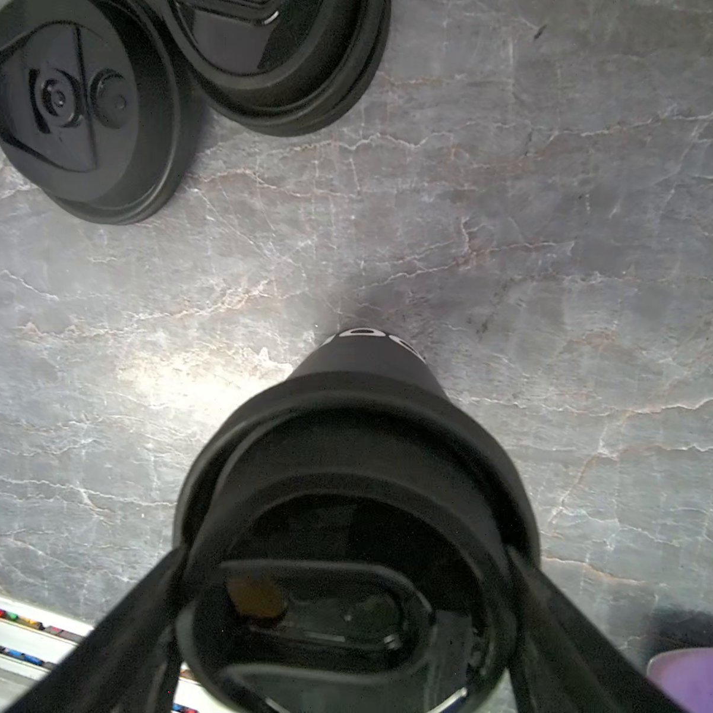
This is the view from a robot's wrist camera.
<question>What left-right and up-down translation of the end effector aligns it with the black lid at x=93, y=112, leaving depth alone? [inches] Return JSON. Count right and down as positive.</question>
<answer>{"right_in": -3.8, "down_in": -3.7}</answer>
<question>Suppose you drive the end effector forward by 10 inches. Would you still come up short of the black lid at x=93, y=112? Return JSON.</question>
<answer>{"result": false}</answer>
